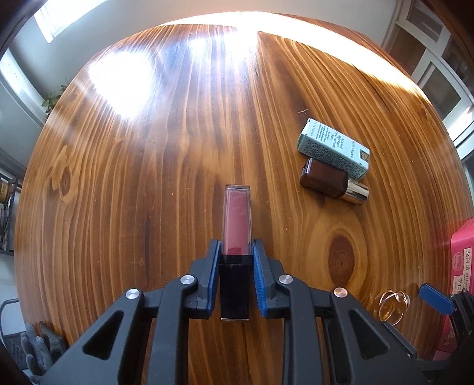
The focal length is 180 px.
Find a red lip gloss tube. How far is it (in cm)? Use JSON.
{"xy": [236, 265], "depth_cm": 10.0}
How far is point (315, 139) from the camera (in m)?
0.114
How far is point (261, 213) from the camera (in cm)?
12.8
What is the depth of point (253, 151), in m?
0.145
